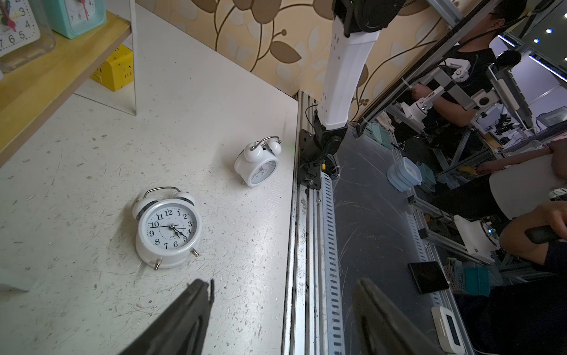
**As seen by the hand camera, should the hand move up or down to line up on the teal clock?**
Up

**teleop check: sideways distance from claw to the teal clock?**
8.6 inches left

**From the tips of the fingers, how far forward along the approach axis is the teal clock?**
About 7.6 inches

